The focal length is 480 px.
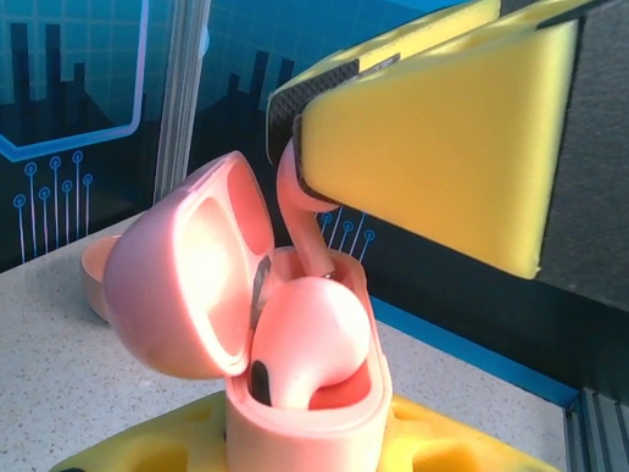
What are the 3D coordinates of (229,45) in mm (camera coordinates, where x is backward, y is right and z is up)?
(-718, -129, 288)

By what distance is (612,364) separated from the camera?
0.66 meters

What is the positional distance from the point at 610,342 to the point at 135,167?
742mm

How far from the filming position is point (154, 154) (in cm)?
78.6

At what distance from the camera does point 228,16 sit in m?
0.70

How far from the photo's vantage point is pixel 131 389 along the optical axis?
481mm

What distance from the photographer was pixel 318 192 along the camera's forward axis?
0.08m

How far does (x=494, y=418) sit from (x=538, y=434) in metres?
0.05

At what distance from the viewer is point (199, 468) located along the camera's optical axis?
0.06 meters

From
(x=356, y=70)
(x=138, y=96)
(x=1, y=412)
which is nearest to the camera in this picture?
(x=356, y=70)

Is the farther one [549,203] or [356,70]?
[356,70]

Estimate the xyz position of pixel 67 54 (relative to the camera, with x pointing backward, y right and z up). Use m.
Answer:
(-0.564, -0.300, 0.221)

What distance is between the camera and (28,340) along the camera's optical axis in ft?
1.64

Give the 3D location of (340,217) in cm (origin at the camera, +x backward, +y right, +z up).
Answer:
(-74.7, 4.0, 2.8)

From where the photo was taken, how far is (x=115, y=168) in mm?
714

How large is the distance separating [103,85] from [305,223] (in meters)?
0.64

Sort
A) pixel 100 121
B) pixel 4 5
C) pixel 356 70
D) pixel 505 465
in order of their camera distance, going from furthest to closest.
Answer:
pixel 100 121 > pixel 4 5 > pixel 356 70 > pixel 505 465

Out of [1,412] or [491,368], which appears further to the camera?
[491,368]

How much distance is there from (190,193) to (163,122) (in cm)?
76.7

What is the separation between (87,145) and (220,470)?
67.8 centimetres

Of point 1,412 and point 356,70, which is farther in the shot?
point 1,412

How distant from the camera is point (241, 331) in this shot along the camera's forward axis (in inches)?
2.37

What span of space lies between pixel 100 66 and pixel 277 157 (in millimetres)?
619
